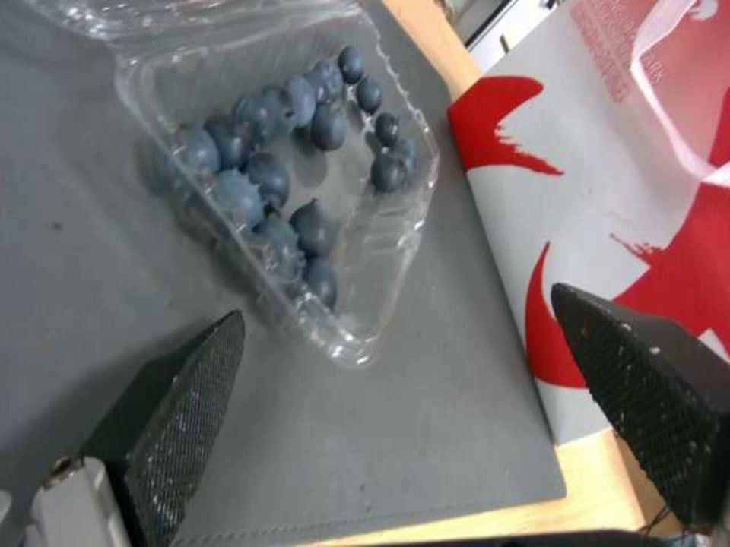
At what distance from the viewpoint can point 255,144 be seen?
15.3cm

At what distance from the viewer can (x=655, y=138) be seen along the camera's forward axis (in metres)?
0.280

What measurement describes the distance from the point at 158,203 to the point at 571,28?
1.237 ft

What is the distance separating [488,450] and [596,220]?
7.06 inches

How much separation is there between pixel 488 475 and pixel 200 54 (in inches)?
9.12

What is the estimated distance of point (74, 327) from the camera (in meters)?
0.097

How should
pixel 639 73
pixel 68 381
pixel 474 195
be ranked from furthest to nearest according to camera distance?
pixel 474 195, pixel 639 73, pixel 68 381

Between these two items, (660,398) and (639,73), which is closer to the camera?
(660,398)

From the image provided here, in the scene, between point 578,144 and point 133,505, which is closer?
point 133,505

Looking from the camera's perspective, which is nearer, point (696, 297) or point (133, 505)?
point (133, 505)

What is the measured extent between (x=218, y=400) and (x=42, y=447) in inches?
1.52

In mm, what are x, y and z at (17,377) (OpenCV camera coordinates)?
(-81, 18, 85)

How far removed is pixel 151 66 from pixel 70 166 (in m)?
0.051

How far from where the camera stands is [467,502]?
198mm

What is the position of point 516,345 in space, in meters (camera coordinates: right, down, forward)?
(0.140, 0.047, 0.338)

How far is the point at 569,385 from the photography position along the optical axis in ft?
1.031

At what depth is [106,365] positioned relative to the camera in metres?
0.099

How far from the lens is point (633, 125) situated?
0.291m

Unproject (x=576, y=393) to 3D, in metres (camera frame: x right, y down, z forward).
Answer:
(0.180, 0.074, 0.311)

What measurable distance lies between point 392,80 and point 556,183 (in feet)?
0.558

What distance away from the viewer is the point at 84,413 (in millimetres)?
92

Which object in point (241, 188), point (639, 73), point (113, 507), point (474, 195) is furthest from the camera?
point (474, 195)

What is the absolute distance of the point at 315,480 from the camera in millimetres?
135
